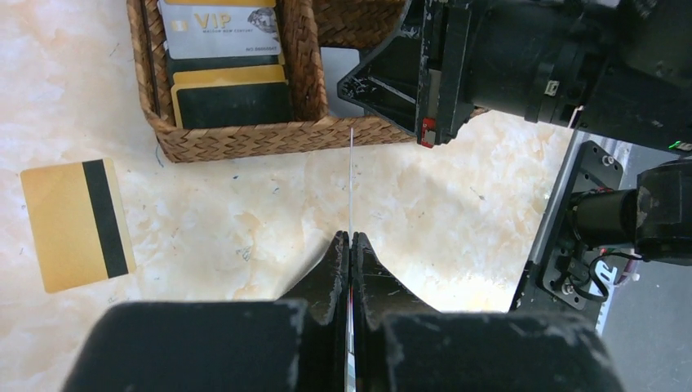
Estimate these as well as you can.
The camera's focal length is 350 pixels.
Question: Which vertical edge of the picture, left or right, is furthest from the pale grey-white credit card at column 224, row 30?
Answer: Right

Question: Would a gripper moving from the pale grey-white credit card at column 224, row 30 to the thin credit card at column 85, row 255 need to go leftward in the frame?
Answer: Yes

